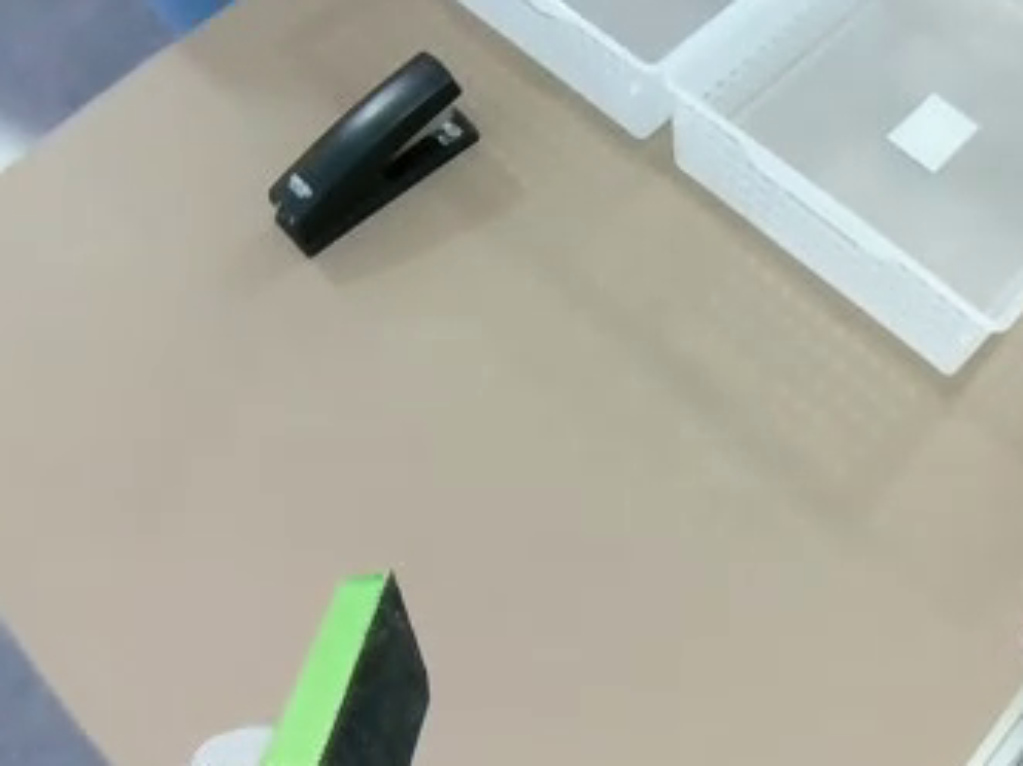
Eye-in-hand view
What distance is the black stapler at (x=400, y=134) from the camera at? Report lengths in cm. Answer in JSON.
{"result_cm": 56.8}
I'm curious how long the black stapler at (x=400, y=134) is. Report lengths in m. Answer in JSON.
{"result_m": 0.117}
